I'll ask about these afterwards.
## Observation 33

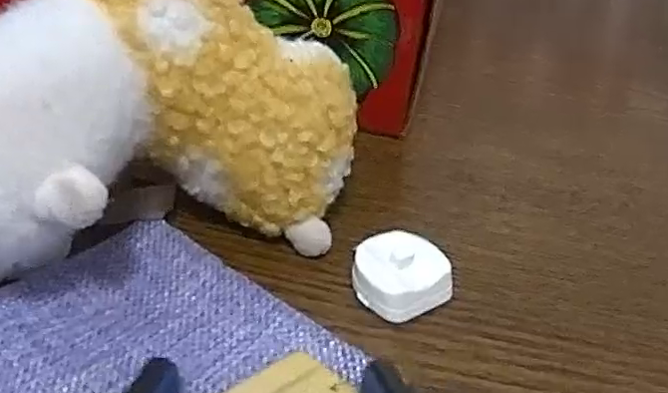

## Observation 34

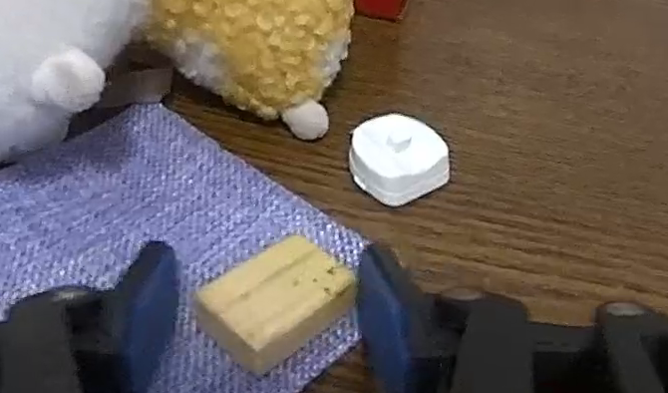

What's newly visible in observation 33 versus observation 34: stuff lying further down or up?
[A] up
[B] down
A
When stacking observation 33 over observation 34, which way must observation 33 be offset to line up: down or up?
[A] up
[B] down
A
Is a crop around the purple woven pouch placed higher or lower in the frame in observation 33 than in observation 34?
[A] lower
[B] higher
A
